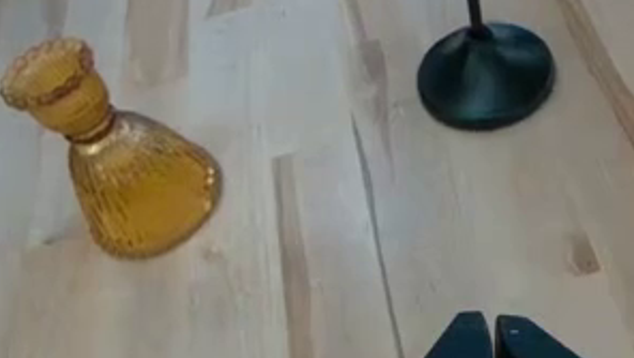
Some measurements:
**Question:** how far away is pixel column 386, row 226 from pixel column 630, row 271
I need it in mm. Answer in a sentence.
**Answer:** Measured point to point, pixel column 630, row 271 and pixel column 386, row 226 are 107 millimetres apart.

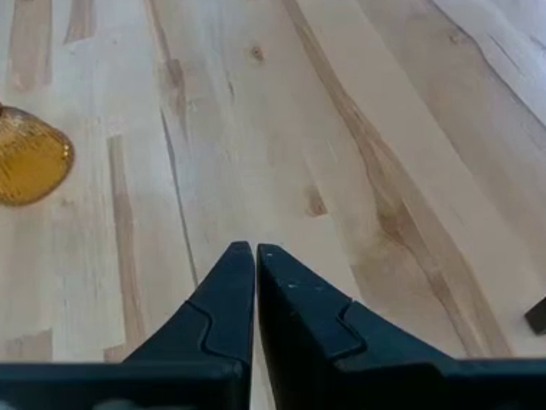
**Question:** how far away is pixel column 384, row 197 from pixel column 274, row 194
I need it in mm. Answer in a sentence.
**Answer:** Measured point to point, pixel column 274, row 194 and pixel column 384, row 197 are 66 millimetres apart.

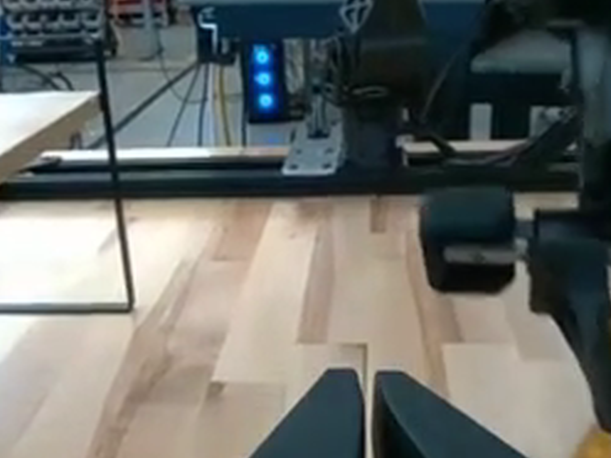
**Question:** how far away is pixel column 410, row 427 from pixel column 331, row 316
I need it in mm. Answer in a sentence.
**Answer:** Measured point to point, pixel column 331, row 316 and pixel column 410, row 427 are 388 millimetres apart.

